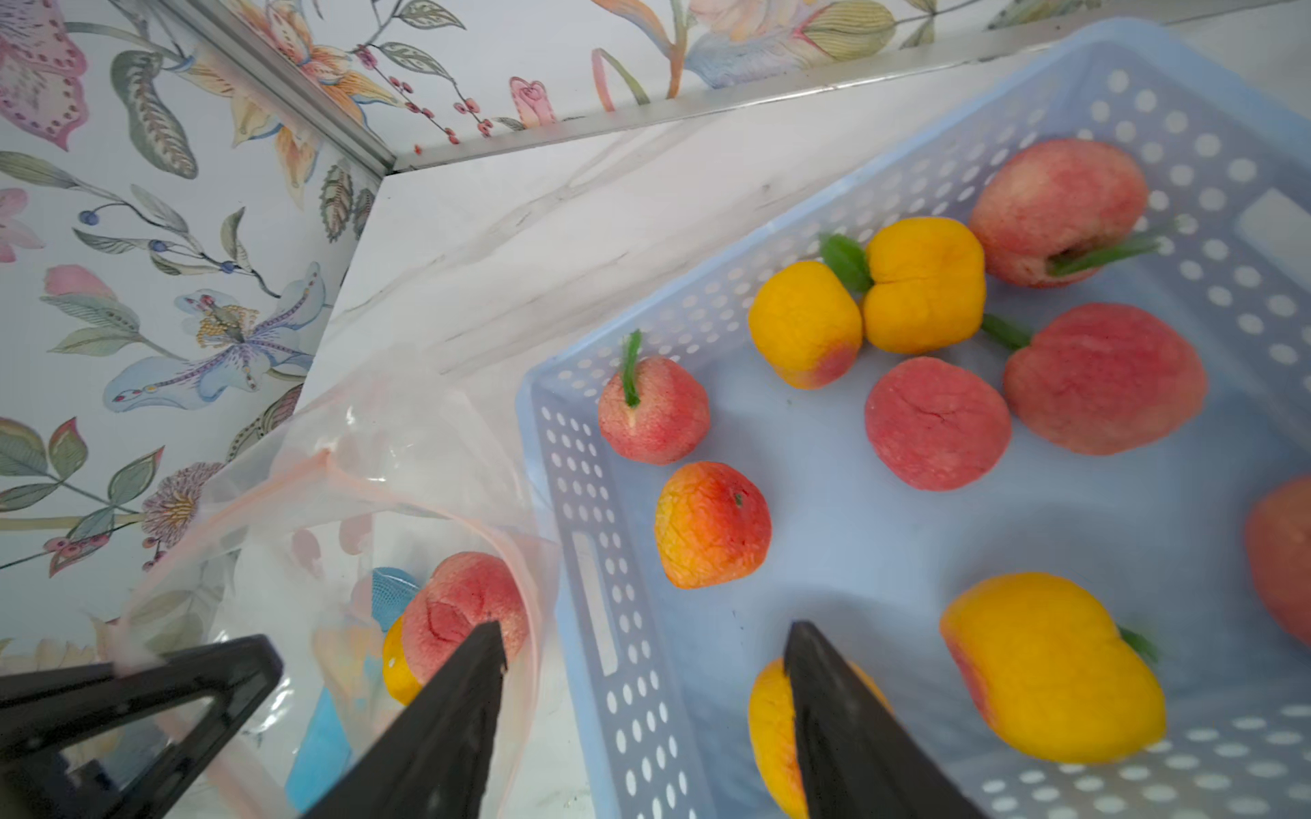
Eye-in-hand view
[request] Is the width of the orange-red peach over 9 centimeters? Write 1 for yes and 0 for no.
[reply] 0
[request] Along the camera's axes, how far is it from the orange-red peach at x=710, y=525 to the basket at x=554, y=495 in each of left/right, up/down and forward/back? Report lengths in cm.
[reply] Left: 8.3 centimeters; up: 1.0 centimeters; forward: 2.0 centimeters
